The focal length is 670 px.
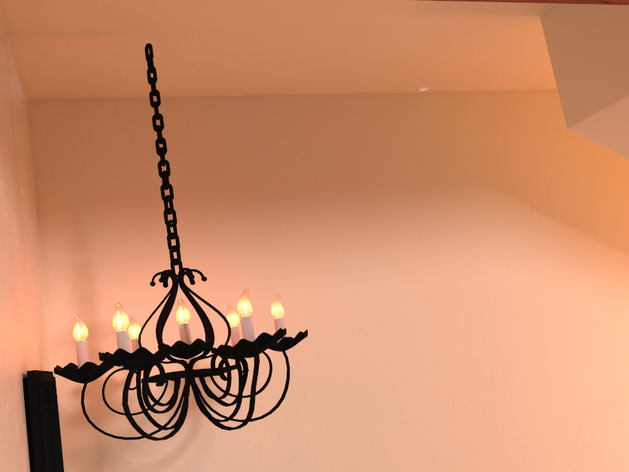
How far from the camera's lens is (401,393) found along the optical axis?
2223 millimetres

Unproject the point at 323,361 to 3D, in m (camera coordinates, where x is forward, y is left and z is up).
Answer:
(2.17, -0.03, -0.41)

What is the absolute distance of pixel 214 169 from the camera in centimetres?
222

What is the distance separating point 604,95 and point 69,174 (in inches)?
62.0

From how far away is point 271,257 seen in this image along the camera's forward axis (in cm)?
220

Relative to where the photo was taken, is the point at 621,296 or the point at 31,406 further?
the point at 621,296

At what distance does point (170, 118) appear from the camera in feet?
7.28

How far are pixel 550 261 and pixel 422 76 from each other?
83cm

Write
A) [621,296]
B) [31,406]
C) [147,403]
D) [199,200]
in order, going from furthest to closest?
[621,296], [199,200], [147,403], [31,406]

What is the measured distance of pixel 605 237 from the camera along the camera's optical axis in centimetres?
260

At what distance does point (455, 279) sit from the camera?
237cm

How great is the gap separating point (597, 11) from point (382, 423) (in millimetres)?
1372

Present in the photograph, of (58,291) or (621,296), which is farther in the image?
(621,296)

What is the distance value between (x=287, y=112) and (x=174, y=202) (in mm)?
524

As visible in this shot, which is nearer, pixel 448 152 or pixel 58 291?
pixel 58 291

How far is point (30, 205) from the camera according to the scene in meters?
1.86

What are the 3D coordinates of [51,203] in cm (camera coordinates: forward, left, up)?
(203, 81, 10)

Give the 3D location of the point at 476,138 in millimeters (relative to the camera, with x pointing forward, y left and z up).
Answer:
(2548, -608, 367)

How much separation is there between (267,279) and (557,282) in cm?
109

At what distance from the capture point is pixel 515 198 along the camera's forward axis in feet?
8.30

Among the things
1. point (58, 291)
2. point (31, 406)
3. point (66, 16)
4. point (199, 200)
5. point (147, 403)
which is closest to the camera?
point (31, 406)

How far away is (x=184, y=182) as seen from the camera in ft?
7.13

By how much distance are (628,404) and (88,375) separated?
1.94 metres
